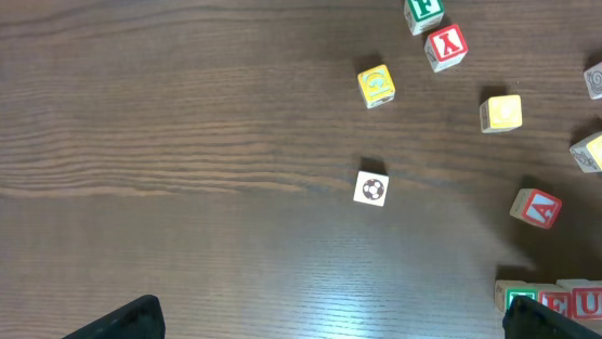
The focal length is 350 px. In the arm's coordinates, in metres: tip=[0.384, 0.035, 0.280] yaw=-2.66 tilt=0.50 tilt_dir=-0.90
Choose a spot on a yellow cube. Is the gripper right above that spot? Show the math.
Yellow cube: pixel (377, 87)
Going straight down, the gripper lands at: (357, 231)
Gap right in the image ≈ 0.020 m
Gap up in the image ≈ 0.146 m
Image right, in the arm's axes = (cos(yaw), sin(yaw)) = (cos(-2.66), sin(-2.66)) = (-0.886, -0.463)
Image up, in the arm's axes = (-sin(yaw), cos(yaw)) = (0.463, -0.886)
Move = gap right × image right + gap up × image up = 0.020 × (-0.886, -0.463) + 0.146 × (0.463, -0.886) = (0.050, -0.139) m
Target = tip + move = (0.384, 0.035) + (0.050, -0.139) = (0.434, -0.104) m
Length of the move = √(0.050² + (-0.139)²) = 0.148 m
Lined up (within 0.02 m)? 0.148 ≥ 0.02, so no
